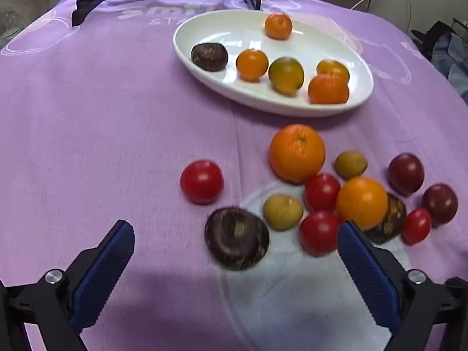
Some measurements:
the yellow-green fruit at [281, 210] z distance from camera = 167 millimetres
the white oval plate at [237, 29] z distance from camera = 362 millimetres
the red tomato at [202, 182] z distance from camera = 171 millimetres
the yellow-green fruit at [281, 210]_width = 25 millimetres
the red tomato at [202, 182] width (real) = 30 millimetres
